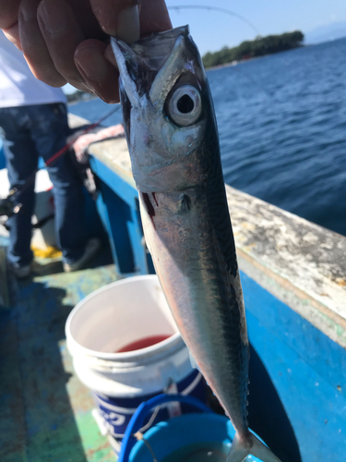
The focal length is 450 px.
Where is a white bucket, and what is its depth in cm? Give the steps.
Position in the image: (128, 368)
Edges: (108, 285), (161, 418)
Size in pixels = sqrt((161 - 108)**2 + (418 - 285)**2) = 143 px
True size ~ 33.0 cm
Distance from the camera = focal length * true size / size in pixels = 450 * 33.0 / 143 = 103.8 cm
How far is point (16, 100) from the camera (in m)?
1.405
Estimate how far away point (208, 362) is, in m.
0.764
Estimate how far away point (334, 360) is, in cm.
74.7
